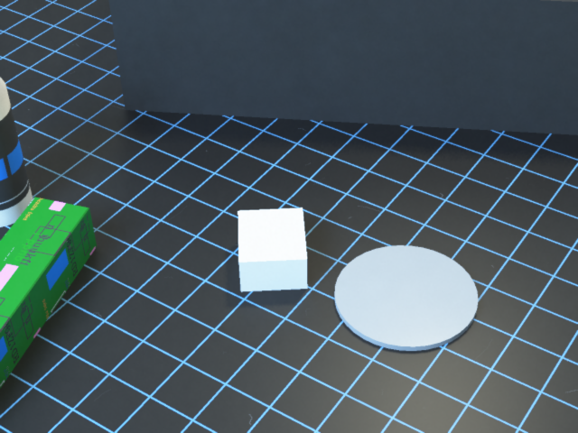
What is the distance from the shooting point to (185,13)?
0.797 m

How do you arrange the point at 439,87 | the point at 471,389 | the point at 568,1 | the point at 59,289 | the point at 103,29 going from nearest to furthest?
the point at 471,389
the point at 59,289
the point at 568,1
the point at 439,87
the point at 103,29

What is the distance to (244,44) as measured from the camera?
80.9 centimetres

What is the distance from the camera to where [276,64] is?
818 millimetres

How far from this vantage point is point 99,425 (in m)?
0.613

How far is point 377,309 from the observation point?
0.676m

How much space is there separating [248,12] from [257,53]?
0.037 meters

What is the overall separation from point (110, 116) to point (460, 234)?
0.315 meters

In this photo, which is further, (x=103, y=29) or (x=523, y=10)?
(x=103, y=29)

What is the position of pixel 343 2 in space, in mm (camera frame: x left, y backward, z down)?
(-42, -774, -163)

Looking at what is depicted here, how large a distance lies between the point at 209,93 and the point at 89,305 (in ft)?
0.768

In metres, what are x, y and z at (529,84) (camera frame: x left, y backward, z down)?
(-0.189, -0.801, -0.104)

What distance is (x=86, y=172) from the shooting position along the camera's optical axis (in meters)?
0.801

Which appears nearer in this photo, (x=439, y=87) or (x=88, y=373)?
(x=88, y=373)

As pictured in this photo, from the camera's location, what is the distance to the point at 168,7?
0.796 m

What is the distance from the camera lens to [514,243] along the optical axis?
0.730 metres

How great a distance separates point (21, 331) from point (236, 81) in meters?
0.290

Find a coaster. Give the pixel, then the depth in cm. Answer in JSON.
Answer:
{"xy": [405, 298], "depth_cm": 68.4}
